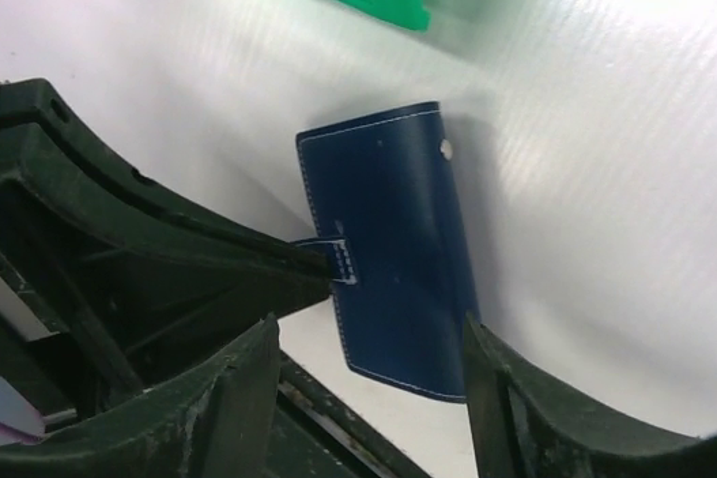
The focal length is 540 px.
[INFO] the navy-blue folding card holder near <377, 170> tip-to-tip length: 10.5 centimetres
[INFO] measured depth of the navy-blue folding card holder near <377, 170>: 18.8 centimetres
